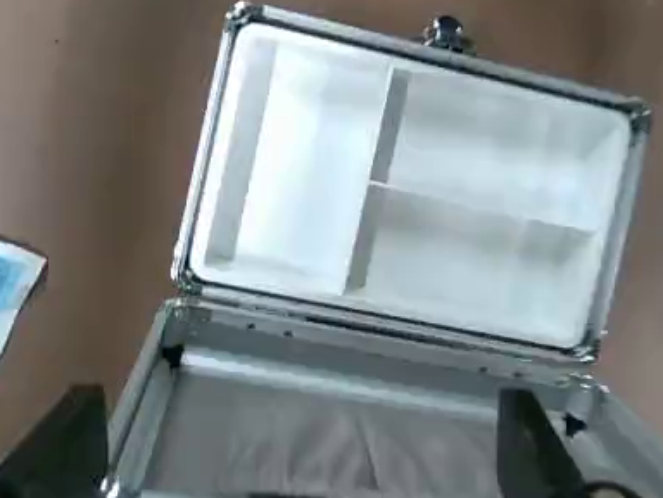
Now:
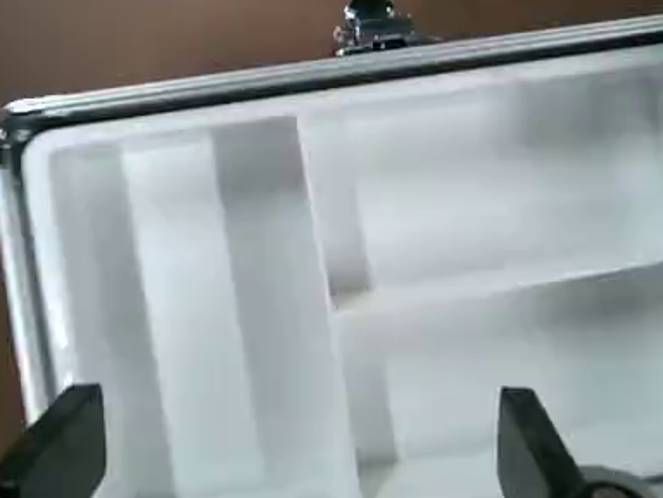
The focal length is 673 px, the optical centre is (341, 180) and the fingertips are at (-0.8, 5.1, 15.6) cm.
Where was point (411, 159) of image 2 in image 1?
[442, 118]
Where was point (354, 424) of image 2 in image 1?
[354, 251]
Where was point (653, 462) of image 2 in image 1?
[509, 329]
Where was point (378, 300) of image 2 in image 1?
[392, 185]
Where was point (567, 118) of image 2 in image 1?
[537, 129]
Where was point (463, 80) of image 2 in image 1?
[491, 86]
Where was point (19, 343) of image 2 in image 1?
[200, 143]
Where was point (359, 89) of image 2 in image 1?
[431, 67]
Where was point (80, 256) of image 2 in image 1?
[242, 101]
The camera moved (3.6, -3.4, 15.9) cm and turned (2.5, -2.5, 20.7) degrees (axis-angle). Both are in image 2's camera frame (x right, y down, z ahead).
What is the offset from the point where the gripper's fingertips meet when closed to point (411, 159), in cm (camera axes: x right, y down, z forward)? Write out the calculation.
Match in image 1: (442, 118)
Lens distortion: small
Corrected for the turn = (442, 118) rotated by (-2.5, 2.5, -20.7) degrees = (448, 110)
Disparity in y = 110 - 159 = -49 px
Pixels from centre = 110 - 180 = -70 px
Depth = (focal length × move down - pixels from centre × move ahead) / disparity = (673 × (-3.4) - (-70) × 15.9) / (-49) = (-2288.2 - (-1113)) / (-49) = -1175.2 / (-49) = 24.0 cm
Right of the camera = (x - centre x) × depth / focal length = (411 - 341) × 24.0 / 673 = 2.5 cm
Down from the camera = (y - centre y) × depth / focal length = (159 - 180) × 24.0 / 673 = -0.7 cm
From the fingertips = (right, down, depth) - fingertips = (2.5, -0.7, 24.0) - (-0.8, 5.1, 15.6) = (3.3, -5.8, 8.4) cm
Between the fingers? no
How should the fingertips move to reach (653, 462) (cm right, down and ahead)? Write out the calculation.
Match in image 1: (509, 329)
Lens distortion: small
Corrected for the turn = (509, 329) rotated by (-2.5, 2.5, -20.7) degrees = (590, 286)
Disparity in y = 286 - 462 = -176 px
Pixels from centre = 286 - 180 = 106 px
Depth = (focal length × move down - pixels from centre × move ahead) / disparity = (673 × (-3.4) - 106 × 15.9) / (-176) = (-2288.2 - 1685.4) / (-176) = -3973.6 / (-176) = 22.6 cm
Right of the camera ≈ 10.6 cm
Down from the camera ≈ 9.6 cm
From the fingertips = (right, down, depth) - fingertips = (10.6, 9.6, 22.6) - (-0.8, 5.1, 15.6) = (11.4, 4.5, 7.0) cm
Between the fingers? no
